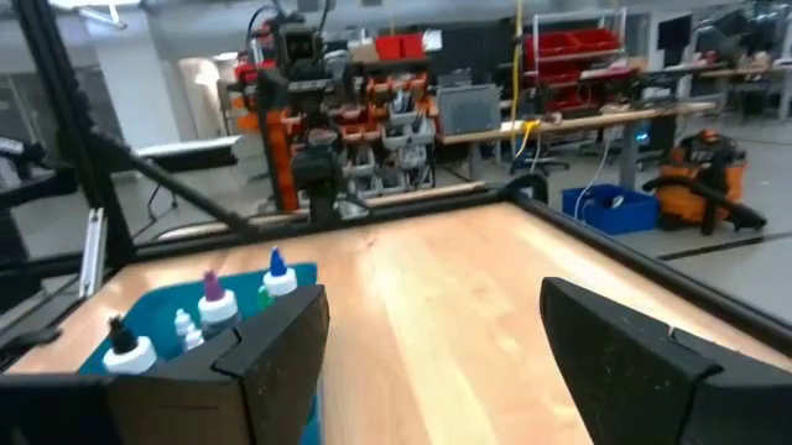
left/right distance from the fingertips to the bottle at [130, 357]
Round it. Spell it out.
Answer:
eighteen centimetres left
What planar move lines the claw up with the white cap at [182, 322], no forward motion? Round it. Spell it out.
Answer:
twenty-four centimetres left, eighteen centimetres down
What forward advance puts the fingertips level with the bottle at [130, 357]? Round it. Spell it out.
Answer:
eleven centimetres
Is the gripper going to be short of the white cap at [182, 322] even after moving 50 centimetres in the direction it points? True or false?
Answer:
false
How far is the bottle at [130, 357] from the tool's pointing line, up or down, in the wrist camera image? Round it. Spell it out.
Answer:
eleven centimetres down
